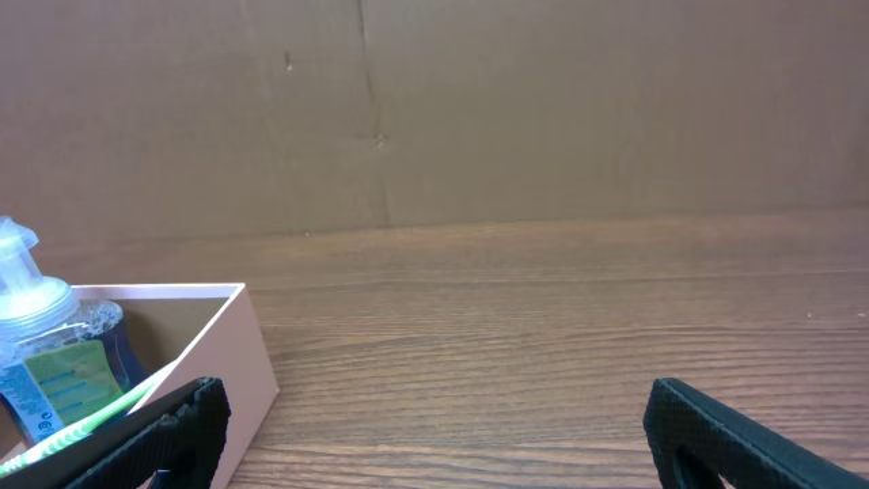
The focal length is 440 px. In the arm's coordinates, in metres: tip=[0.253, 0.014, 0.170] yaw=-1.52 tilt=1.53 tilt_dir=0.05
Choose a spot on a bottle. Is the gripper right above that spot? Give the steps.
Bottle: pixel (71, 367)
Where the gripper would land: below the picture
Error right in the picture ≈ -0.245 m
Error up in the picture ≈ 0.148 m
Picture right, in the arm's axes = (cos(yaw), sin(yaw)) = (cos(-1.52), sin(-1.52)) = (0.051, -0.999)
Picture up, in the arm's axes = (-sin(yaw), cos(yaw)) = (0.999, 0.051)
Move = error right × picture right + error up × picture up = -0.245 × (0.051, -0.999) + 0.148 × (0.999, 0.051) = (0.135, 0.252) m
Target = tip + move = (0.253, 0.014) + (0.135, 0.252) = (0.388, 0.266) m
Length of the move = √(0.135² + 0.252²) = 0.286 m
Lined up (within 0.02 m)? 0.286 ≥ 0.02, so no
